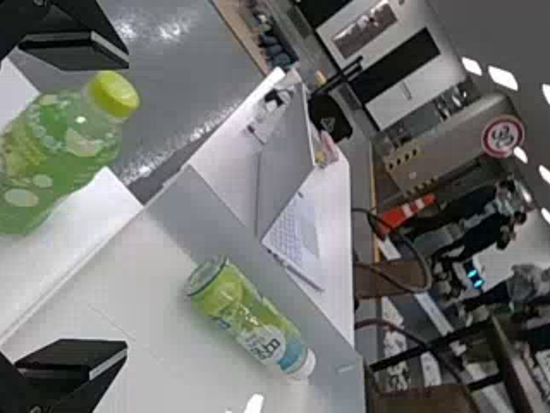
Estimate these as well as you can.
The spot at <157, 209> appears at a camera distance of 41.8 centimeters.
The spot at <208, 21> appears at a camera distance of 386.3 centimeters.
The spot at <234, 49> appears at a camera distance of 403.2 centimeters.
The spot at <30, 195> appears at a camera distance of 27.5 centimeters.
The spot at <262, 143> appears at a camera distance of 110.8 centimeters.
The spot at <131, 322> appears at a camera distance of 34.6 centimeters.
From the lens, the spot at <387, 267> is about 211.2 centimeters away.
